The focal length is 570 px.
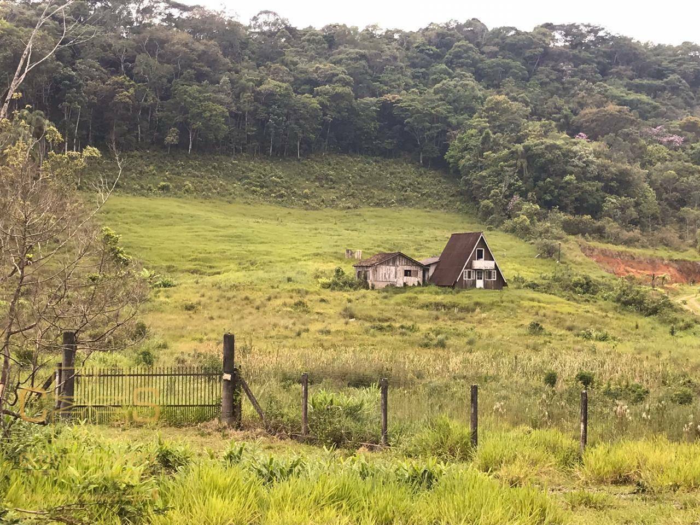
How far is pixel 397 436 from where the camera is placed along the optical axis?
10422 mm

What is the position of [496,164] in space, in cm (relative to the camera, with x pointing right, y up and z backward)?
(2006, 1339, -7831)

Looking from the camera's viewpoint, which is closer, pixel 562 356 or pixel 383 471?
pixel 383 471

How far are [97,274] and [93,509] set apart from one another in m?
4.92

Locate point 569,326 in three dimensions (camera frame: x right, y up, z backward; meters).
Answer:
(11.97, -3.51, -31.20)

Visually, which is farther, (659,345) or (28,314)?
(659,345)

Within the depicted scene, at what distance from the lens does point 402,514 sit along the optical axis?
575 centimetres

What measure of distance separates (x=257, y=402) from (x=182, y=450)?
402 cm

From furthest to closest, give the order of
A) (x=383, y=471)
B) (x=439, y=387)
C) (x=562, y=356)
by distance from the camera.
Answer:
1. (x=562, y=356)
2. (x=439, y=387)
3. (x=383, y=471)

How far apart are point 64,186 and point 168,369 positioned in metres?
6.23

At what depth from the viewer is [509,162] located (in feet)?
251

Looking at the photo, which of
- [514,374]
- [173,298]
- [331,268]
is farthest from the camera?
[331,268]

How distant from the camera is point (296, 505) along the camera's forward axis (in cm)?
564

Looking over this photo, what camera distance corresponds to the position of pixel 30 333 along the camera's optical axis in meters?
13.8

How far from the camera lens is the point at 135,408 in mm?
11859

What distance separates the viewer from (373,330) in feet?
93.2

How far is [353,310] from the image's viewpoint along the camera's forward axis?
3275 centimetres

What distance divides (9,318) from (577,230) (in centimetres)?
7020

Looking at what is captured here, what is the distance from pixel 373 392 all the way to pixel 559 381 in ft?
22.0

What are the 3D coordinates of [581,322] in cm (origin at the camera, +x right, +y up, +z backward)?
(1311, -343, -3241)

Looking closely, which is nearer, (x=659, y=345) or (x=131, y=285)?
(x=131, y=285)

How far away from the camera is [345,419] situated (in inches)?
426

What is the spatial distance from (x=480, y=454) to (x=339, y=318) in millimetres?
22601
